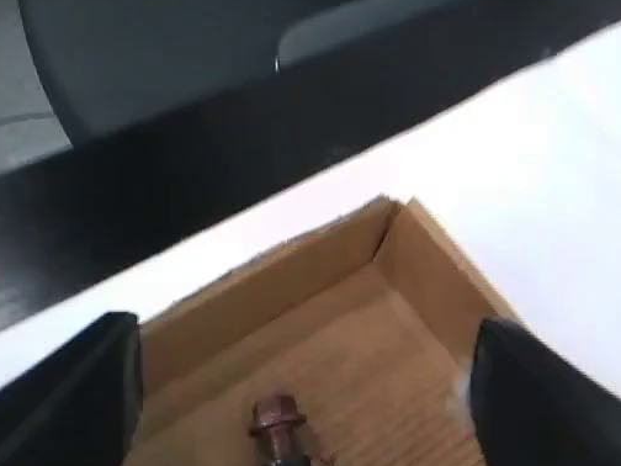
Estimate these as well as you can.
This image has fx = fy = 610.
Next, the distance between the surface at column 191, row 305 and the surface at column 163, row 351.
2.2 centimeters
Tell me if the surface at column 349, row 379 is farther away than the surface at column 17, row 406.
yes
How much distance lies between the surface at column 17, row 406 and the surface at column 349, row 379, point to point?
16.9 centimeters
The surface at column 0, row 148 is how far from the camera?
109.3 centimeters
